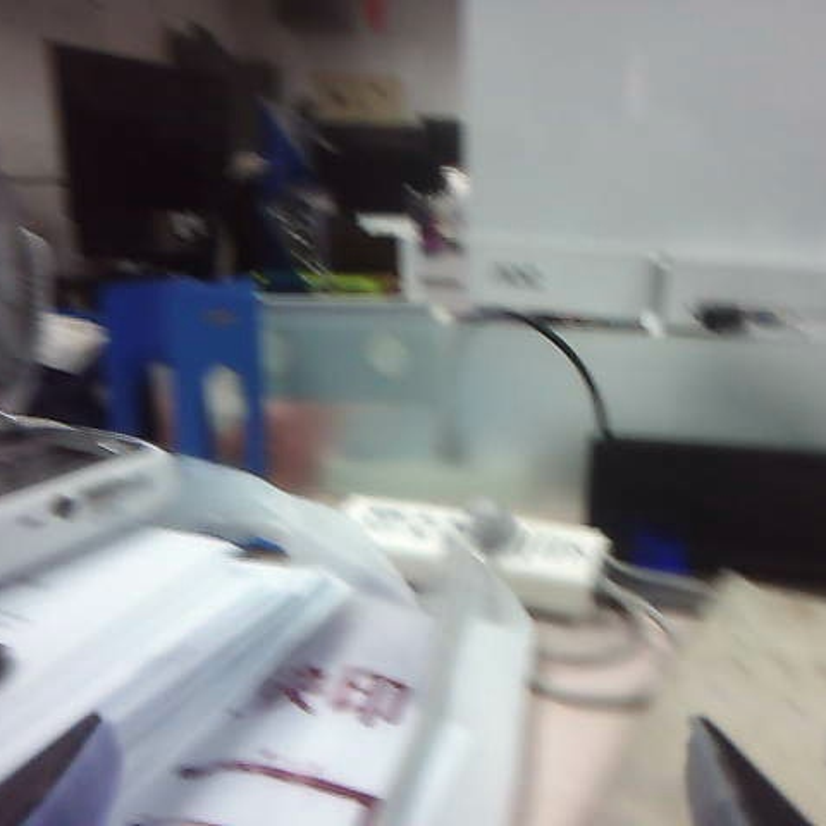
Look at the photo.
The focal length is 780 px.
Q1. What's the left-right separation from the fingertips to the power strip @ (549, 563)? Measure in inches.
A1. right: 2.3 inches

Q2. Depth reading at the power strip @ (549, 563)? Measure in inches.
A2. 20.4 inches

